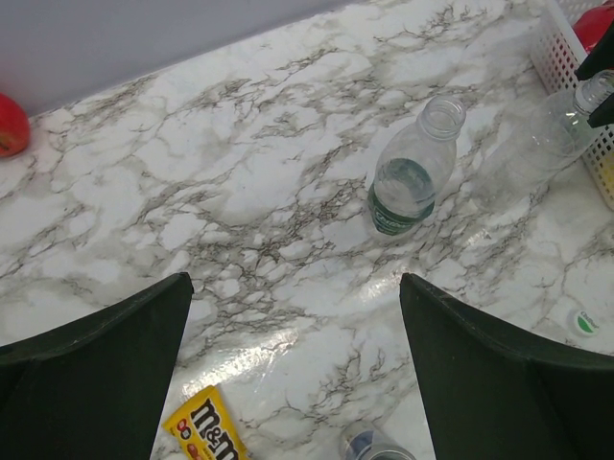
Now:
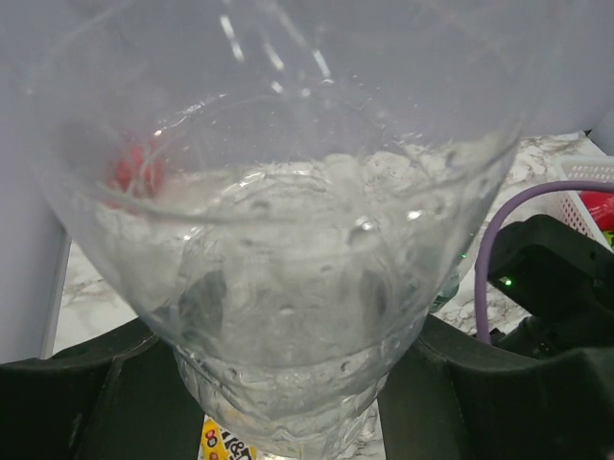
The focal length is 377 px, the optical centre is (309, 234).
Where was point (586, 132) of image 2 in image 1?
out of view
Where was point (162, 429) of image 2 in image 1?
on the gripper
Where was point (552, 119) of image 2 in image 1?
out of view
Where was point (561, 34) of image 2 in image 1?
out of view
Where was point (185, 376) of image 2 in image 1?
on the gripper
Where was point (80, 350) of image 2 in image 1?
on the gripper
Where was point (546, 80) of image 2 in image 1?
out of view
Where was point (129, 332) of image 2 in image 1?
on the gripper
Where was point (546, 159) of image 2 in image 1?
out of view
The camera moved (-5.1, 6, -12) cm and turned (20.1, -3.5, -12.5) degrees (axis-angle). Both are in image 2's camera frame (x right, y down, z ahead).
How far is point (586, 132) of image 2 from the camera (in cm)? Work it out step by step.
In image 1: out of view, so can't triangulate
Depth by eye ≈ 92.5 cm
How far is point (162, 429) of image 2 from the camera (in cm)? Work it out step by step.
In image 1: it moves with the camera, so can't triangulate
Depth by eye ≈ 8.7 cm
